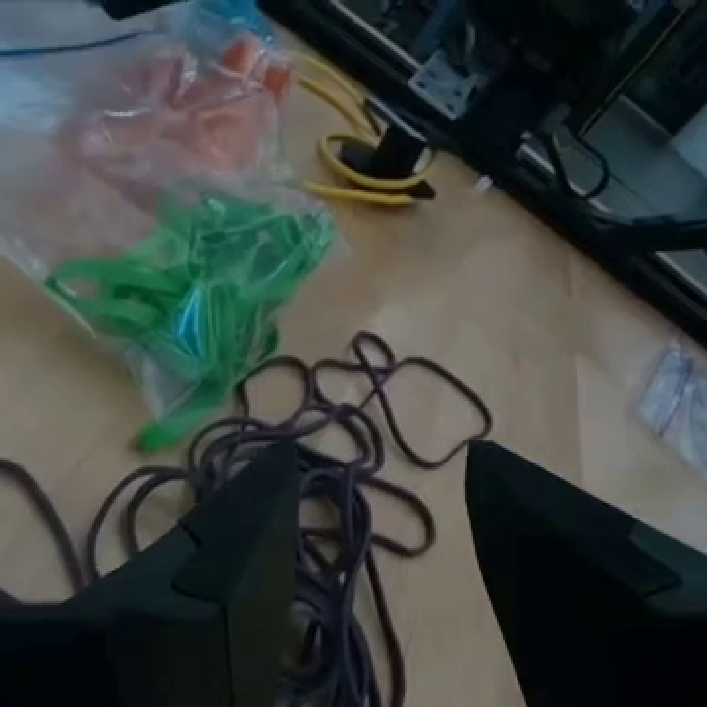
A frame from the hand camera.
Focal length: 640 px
How far must the end effector move forward until its tips are level with the blue strip at (114, 40)?
a. 181 cm b. 44 cm c. 89 cm d. 22 cm
Answer: d.
The blue strip at (114, 40) sideways from the fingers: how far?
a. 11 cm right b. 11 cm left
Answer: b.
